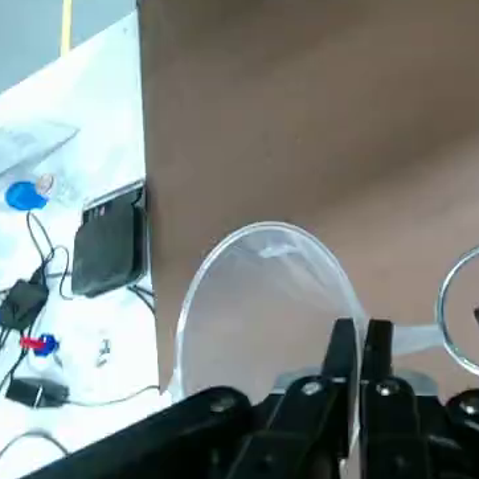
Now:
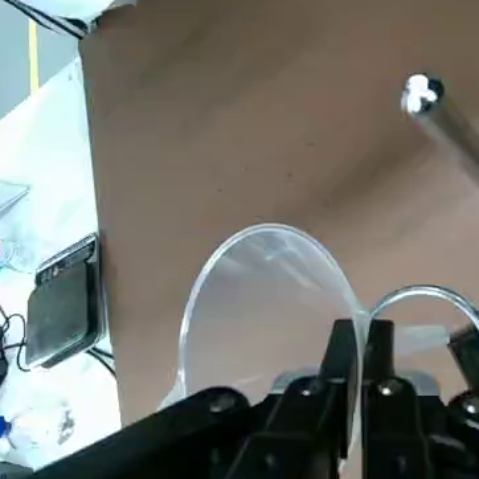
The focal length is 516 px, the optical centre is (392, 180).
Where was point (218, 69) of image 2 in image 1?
[275, 40]
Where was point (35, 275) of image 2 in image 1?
[82, 212]
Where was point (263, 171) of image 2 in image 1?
[313, 140]
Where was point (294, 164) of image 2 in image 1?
[343, 137]
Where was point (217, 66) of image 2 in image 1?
[274, 37]
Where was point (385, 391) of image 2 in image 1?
on the gripper
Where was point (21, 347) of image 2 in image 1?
[64, 276]
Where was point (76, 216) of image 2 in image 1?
[123, 162]
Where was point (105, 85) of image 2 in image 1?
[160, 41]
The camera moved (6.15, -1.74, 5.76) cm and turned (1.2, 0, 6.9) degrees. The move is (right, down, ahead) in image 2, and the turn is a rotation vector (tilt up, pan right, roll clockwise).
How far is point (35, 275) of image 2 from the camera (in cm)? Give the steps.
Same point in image 1: (82, 212)
Lens distortion: too large to triangulate
Depth by eye ≈ 91.2 cm
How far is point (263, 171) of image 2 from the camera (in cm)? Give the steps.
Same point in image 1: (313, 140)
Lens distortion: small
With the camera's turn undone = (313, 140) rotated by (-1.2, 0, -6.9) degrees = (310, 161)
Shift in x = 310 - 263 = 47 px
Pixels from centre = 310 - 392 = -82 px
Depth = (focal length · move right - pixels from centre · move ahead) / shift = (516 · 6.15 - (-82) · 5.76) / 47 = (3173.4 - (-472.32)) / 47 = 3645.72 / 47 = 77.6 cm
